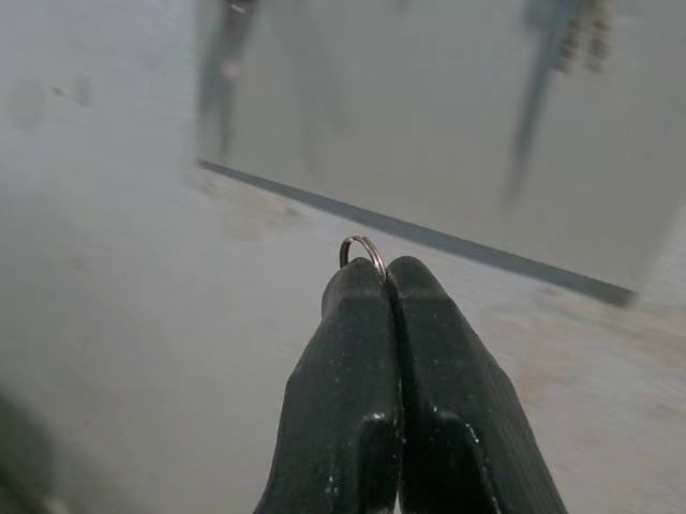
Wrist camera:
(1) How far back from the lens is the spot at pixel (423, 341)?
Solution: It's about 0.066 metres away.
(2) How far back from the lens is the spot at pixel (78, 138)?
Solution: It's about 0.402 metres away.
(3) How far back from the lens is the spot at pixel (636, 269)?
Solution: It's about 0.200 metres away.
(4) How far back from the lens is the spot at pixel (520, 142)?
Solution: It's about 0.206 metres away.
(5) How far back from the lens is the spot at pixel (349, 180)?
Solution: It's about 0.262 metres away.
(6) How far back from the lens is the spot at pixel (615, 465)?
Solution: It's about 0.238 metres away.
